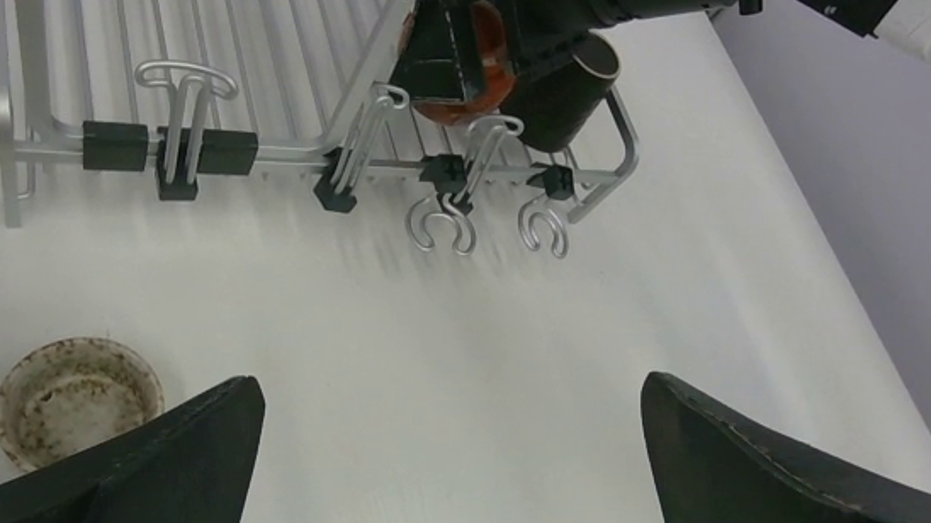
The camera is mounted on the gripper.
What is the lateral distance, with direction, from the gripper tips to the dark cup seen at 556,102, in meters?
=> 0.078 m to the right
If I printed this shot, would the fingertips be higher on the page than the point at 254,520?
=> yes
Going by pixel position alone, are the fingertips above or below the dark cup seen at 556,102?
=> below
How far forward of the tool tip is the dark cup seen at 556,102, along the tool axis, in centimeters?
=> 35.1 cm
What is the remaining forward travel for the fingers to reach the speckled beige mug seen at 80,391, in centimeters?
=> 10.6 cm
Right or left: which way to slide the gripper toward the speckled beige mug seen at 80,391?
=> left
